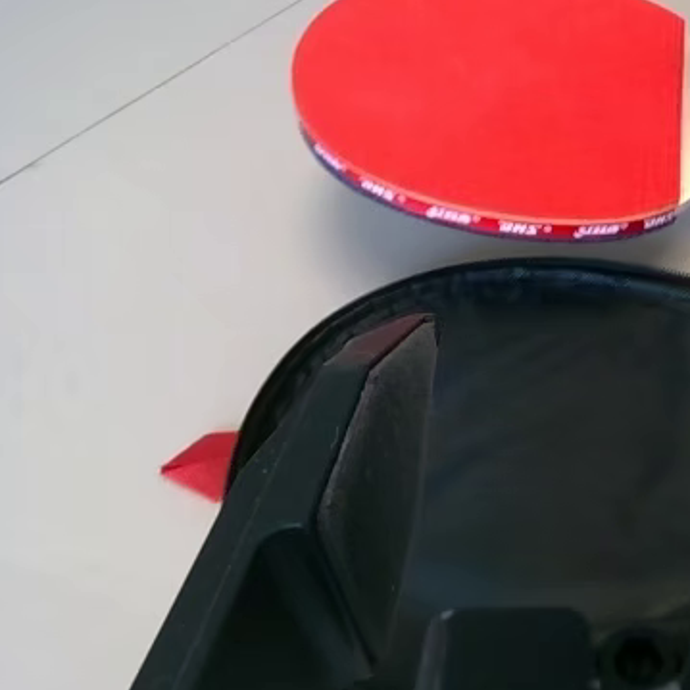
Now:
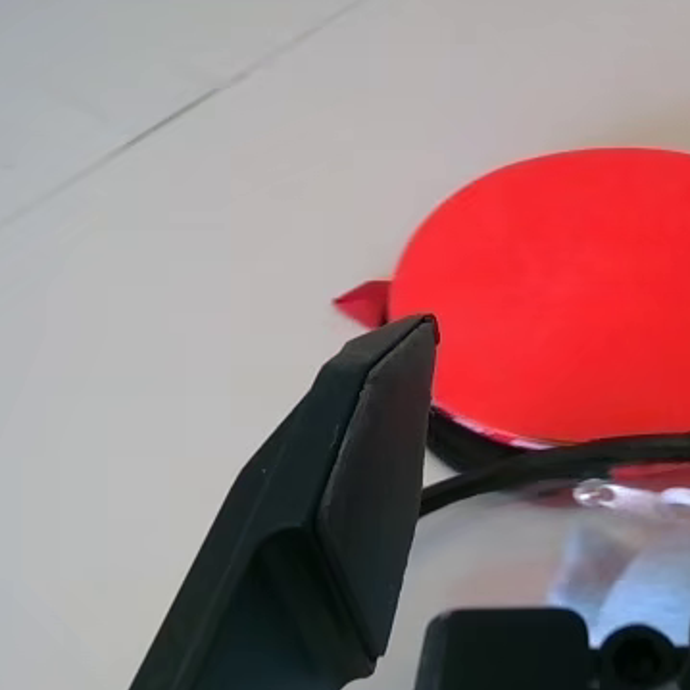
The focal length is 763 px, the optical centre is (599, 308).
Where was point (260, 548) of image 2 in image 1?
on the gripper
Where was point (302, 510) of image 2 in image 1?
on the gripper
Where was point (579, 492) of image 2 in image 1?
hidden
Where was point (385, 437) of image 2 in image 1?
on the gripper
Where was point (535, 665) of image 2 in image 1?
on the gripper
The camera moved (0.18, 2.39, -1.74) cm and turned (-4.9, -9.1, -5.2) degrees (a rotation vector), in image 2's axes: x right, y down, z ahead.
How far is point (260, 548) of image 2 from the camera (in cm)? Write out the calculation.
Match in image 1: it moves with the camera, so can't triangulate
Depth ≈ 7.4 cm
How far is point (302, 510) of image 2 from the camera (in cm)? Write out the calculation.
Match in image 1: it moves with the camera, so can't triangulate
Depth ≈ 7.8 cm
